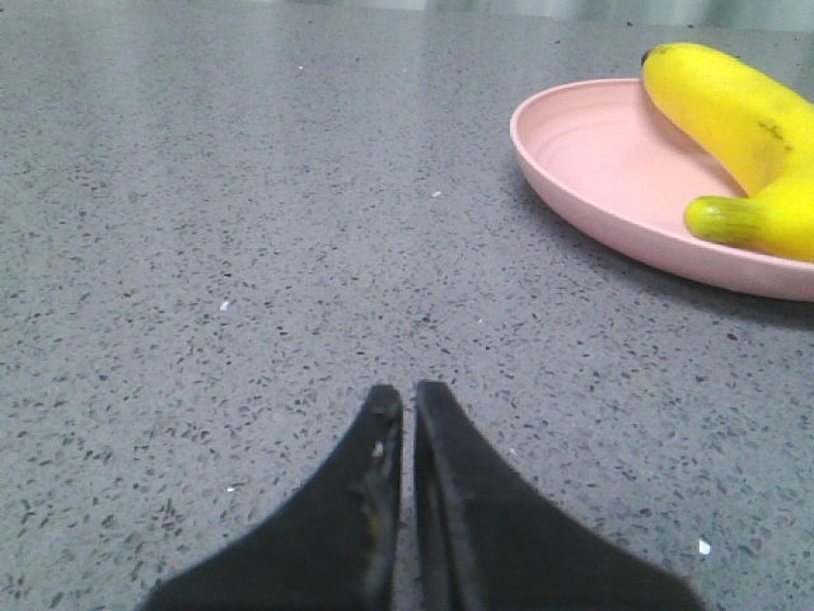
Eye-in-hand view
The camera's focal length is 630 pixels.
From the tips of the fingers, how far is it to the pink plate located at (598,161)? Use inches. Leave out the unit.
9.9
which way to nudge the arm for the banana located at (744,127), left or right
right
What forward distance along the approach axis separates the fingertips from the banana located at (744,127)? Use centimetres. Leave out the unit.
19.1
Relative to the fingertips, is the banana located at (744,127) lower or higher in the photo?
higher
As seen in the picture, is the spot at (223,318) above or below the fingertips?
above
